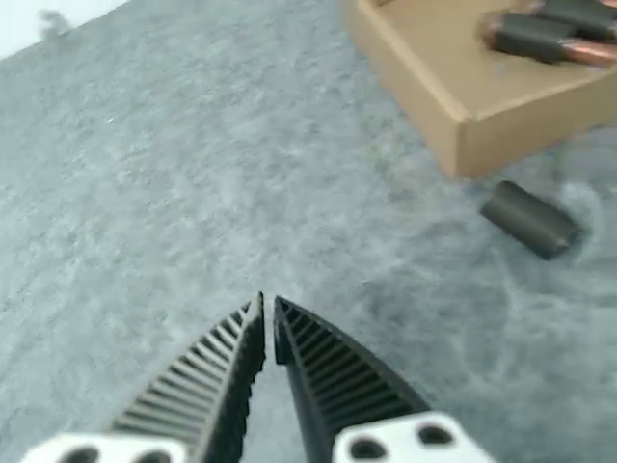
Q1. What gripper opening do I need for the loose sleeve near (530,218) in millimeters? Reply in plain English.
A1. That'd be about 19 mm.

